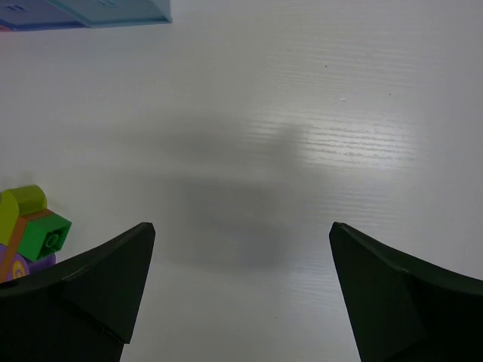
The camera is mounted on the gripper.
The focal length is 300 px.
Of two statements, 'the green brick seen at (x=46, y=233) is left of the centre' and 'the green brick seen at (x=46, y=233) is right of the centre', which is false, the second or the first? the second
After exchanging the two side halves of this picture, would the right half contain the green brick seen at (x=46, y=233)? yes
